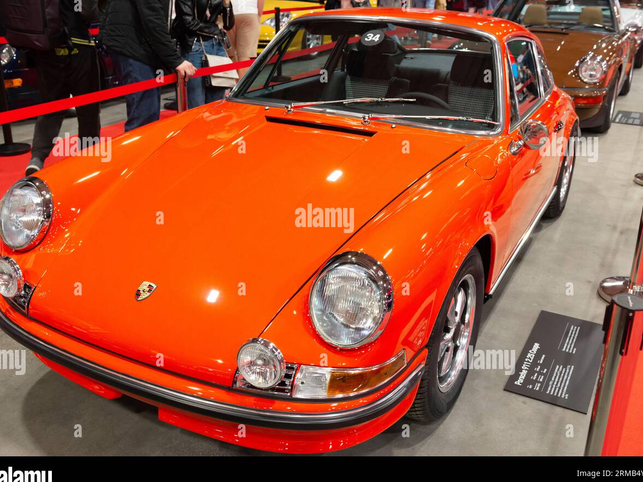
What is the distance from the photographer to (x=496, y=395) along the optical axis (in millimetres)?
2652

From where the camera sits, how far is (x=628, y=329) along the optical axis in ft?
5.40

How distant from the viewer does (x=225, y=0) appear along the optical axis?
4492 millimetres

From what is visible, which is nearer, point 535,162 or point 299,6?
point 535,162

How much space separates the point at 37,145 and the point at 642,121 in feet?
21.3

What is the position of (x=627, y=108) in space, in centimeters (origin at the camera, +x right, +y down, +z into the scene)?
(393, -170, 788)

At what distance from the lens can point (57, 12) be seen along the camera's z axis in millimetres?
4211

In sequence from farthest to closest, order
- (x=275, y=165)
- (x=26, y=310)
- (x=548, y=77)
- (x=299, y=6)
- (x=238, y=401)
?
(x=299, y=6) → (x=548, y=77) → (x=275, y=165) → (x=26, y=310) → (x=238, y=401)

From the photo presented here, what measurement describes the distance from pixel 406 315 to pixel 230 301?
56 centimetres

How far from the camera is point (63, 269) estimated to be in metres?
2.23

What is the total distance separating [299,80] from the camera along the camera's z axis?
341 cm

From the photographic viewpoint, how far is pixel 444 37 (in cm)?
316

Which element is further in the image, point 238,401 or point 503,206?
point 503,206

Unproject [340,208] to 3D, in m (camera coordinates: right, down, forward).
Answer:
(0.07, -0.12, 2.27)

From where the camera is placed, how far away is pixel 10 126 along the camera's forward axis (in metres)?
6.17

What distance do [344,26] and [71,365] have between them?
219cm

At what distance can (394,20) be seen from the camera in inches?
124

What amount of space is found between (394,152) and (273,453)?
131cm

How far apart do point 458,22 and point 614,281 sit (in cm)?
175

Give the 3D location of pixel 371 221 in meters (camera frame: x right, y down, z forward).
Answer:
(0.17, -0.07, 2.16)

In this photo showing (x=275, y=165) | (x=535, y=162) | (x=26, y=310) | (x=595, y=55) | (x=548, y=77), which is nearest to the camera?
(x=26, y=310)

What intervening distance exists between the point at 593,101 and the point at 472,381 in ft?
13.8

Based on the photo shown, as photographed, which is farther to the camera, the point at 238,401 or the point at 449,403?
the point at 449,403
